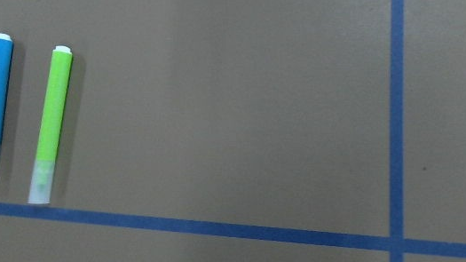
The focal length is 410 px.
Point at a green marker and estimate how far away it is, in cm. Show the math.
Pixel: (59, 77)
Edges: (38, 203), (63, 46)
Span in the image = sqrt((63 - 38)^2 + (203 - 46)^2) = 159 px
True span ≈ 13.2 cm
Distance = focal length * true span / span in the image = 410 * 13.2 / 159 = 34.0 cm
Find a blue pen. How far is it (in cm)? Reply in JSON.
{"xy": [3, 42], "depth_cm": 36.4}
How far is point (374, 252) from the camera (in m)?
0.306
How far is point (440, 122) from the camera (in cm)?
31.7
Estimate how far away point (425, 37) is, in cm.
33.1
